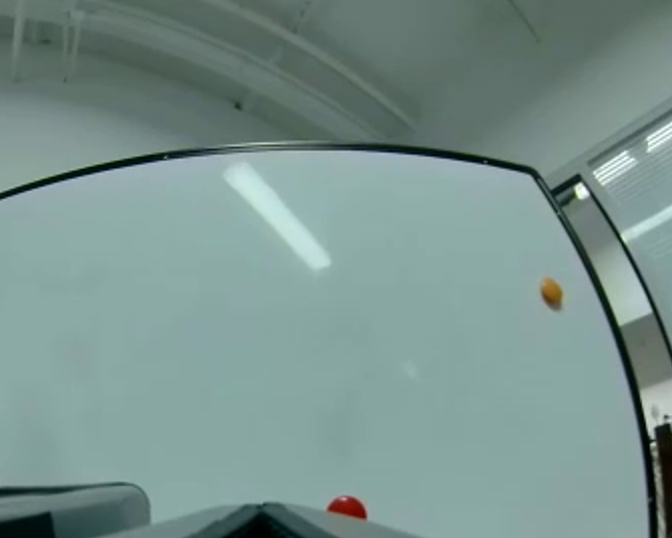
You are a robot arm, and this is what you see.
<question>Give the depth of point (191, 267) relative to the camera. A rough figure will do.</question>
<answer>0.28 m</answer>
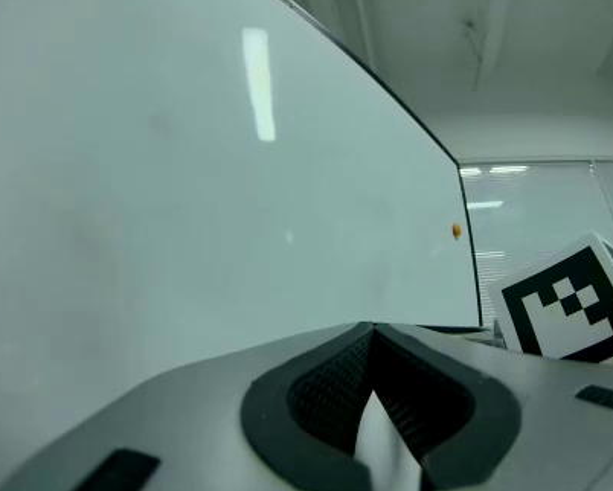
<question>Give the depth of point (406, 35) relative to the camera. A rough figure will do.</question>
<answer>1.49 m</answer>
